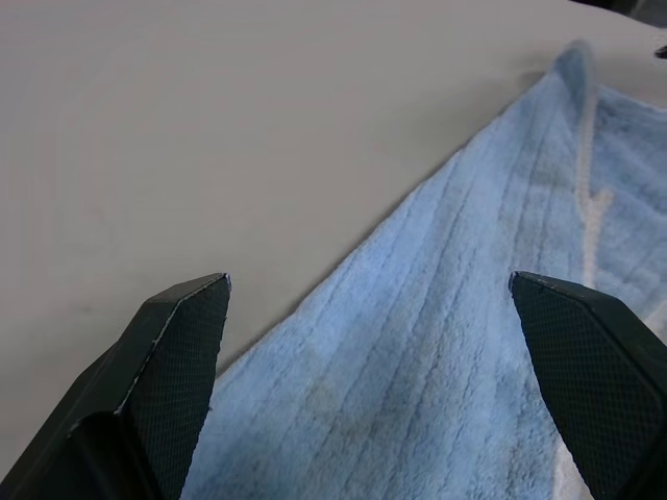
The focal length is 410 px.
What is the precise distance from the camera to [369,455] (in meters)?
0.124

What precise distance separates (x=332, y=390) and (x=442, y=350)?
0.043 metres

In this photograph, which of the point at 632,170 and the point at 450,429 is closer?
the point at 450,429

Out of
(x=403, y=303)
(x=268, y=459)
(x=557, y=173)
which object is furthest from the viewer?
(x=557, y=173)

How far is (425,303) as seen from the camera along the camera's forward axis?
0.532ft

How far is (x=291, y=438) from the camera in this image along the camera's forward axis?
0.409 feet

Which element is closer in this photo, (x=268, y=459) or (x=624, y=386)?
(x=624, y=386)

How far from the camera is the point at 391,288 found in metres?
0.166

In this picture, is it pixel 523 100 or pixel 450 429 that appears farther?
pixel 523 100

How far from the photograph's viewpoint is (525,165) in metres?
0.241

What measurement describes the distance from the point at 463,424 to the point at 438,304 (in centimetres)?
4.6

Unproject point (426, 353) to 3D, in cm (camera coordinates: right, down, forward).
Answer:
(3.4, 3.7, 14.9)

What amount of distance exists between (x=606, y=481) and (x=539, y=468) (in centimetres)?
7.2

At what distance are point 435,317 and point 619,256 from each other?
0.118 metres

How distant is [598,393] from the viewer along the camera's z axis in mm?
68

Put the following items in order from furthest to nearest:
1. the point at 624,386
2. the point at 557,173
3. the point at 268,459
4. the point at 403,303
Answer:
the point at 557,173
the point at 403,303
the point at 268,459
the point at 624,386

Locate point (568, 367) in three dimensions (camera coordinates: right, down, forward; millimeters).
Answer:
(45, 22, 78)

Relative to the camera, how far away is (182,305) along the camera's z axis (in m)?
0.075

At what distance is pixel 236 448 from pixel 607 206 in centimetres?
22.7

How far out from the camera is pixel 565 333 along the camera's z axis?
0.080 m

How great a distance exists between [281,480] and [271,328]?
0.053 m

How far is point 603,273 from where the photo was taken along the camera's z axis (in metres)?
0.195

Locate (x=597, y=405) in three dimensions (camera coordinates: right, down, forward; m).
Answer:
(0.045, 0.026, 0.069)
